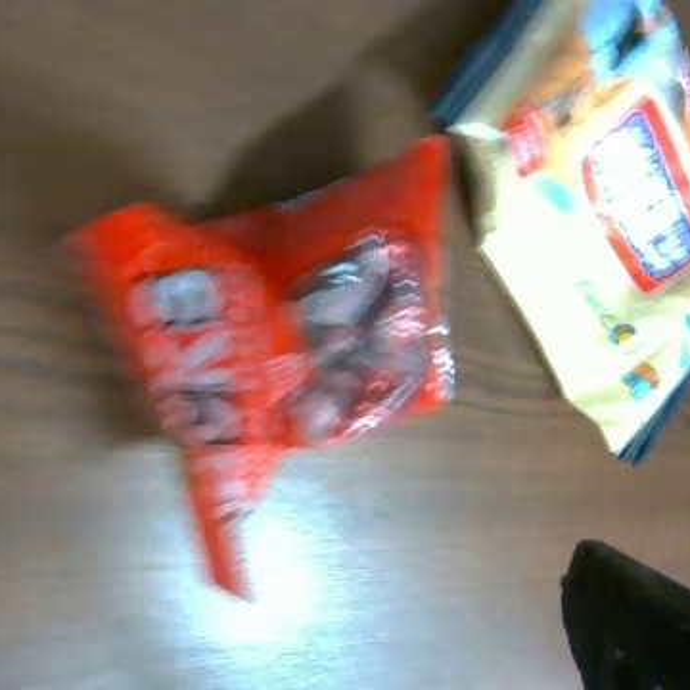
Would the gripper still be short of the red snack packet after advancing 20 centimeters in the direction it points? Answer yes or no.
no
Please state the horizontal and vertical adjustment that aligns the gripper's axis with the red snack packet.
Aligning the claw with the red snack packet in the gripper's own frame takes 0.3 centimeters to the right and 0.1 centimeters up.
